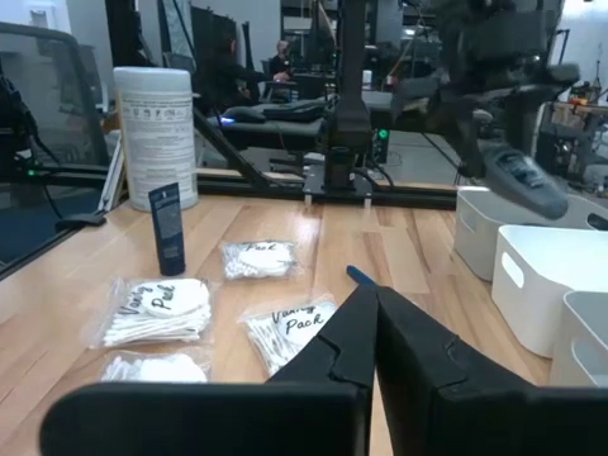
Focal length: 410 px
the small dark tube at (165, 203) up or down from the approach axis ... down
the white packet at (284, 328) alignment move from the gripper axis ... 6.0 centimetres to the left and 14.7 centimetres down
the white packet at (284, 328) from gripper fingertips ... 25.8 centimetres
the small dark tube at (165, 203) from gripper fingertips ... 38.8 centimetres
